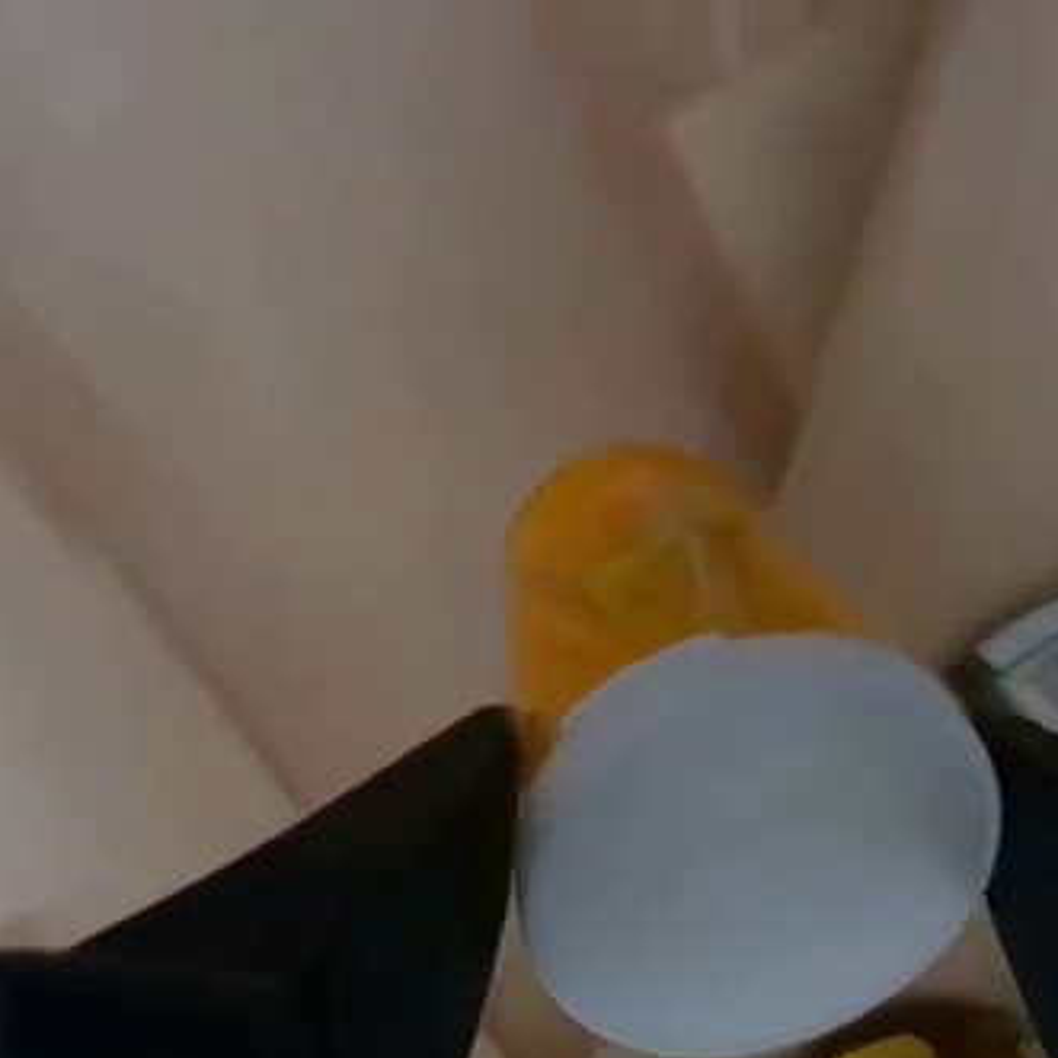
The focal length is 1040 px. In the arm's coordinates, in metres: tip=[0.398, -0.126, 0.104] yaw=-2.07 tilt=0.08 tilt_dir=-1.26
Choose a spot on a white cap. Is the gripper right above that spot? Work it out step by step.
White cap: pixel (762, 813)
Spot straight below the gripper: (761, 764)
Gap right in the picture ≈ -0.002 m
Gap up in the picture ≈ 0.004 m
Picture right, in the arm's axes = (cos(yaw), sin(yaw)) = (cos(-2.07), sin(-2.07)) = (-0.479, -0.878)
Picture up, in the arm's axes = (-sin(yaw), cos(yaw)) = (0.878, -0.479)
Move = gap right × picture right + gap up × picture up = -0.002 × (-0.479, -0.878) + 0.004 × (0.878, -0.479) = (0.004, 0.000) m
Goal = tip + move = (0.398, -0.126) + (0.004, 0.000) = (0.402, -0.126) m
Distance to move = √(0.004² + 0.000²) = 0.004 m
Lined up (within 0.02 m)? 0.004 < 0.02, so yes
